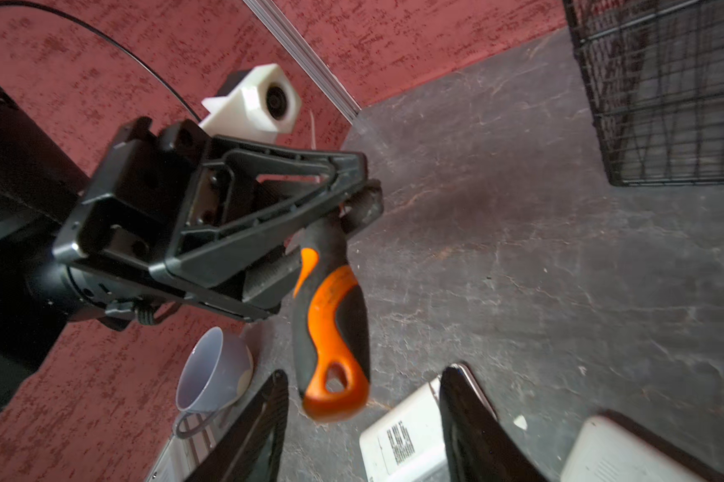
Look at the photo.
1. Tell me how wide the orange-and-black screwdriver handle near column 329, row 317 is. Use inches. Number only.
1
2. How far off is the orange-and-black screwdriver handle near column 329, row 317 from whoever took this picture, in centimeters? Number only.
9
